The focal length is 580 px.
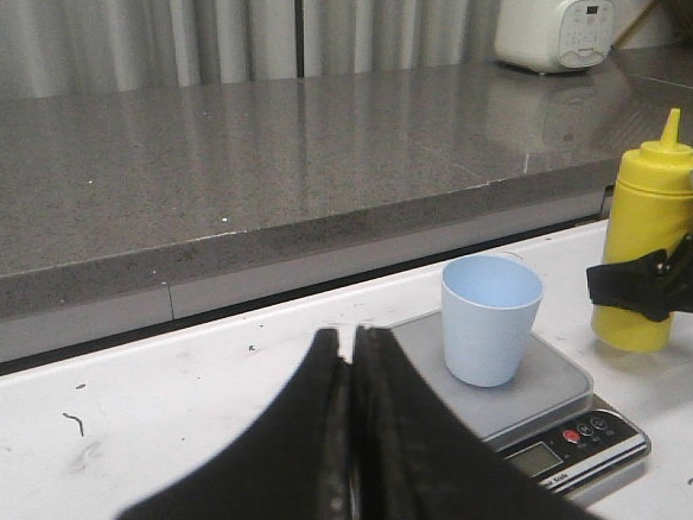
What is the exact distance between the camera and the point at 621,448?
0.426 m

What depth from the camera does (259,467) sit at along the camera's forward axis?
0.070 metres

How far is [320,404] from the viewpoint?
9.0 centimetres

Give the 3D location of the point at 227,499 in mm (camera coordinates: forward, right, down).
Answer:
(63, -13, 25)

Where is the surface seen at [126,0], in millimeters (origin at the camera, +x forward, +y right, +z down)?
(1003, -380, -448)

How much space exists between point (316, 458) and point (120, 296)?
1.698 feet

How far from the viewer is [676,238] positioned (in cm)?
44.9

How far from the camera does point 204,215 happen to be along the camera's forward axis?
59.4 centimetres

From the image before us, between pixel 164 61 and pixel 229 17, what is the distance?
0.148 metres

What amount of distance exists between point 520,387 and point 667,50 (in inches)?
57.45

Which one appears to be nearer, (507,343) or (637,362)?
(507,343)

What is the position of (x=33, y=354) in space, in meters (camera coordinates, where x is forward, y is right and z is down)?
(0.541, -0.283, 0.085)

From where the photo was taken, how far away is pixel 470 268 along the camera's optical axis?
1.523 ft

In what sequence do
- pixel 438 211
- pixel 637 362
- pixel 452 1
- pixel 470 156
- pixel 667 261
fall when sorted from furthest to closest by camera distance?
pixel 452 1, pixel 470 156, pixel 438 211, pixel 637 362, pixel 667 261

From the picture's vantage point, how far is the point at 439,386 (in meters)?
0.459

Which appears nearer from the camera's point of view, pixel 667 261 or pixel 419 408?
pixel 419 408

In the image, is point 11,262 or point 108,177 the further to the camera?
point 108,177

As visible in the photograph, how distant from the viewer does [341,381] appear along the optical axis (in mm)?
106

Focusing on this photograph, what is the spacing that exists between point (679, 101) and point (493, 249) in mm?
571

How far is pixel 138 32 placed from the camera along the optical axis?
1.042 metres

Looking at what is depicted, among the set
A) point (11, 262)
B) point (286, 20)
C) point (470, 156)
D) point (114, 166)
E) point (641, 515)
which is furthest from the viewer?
point (286, 20)

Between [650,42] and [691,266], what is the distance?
1445 mm

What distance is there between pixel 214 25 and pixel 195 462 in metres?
0.890
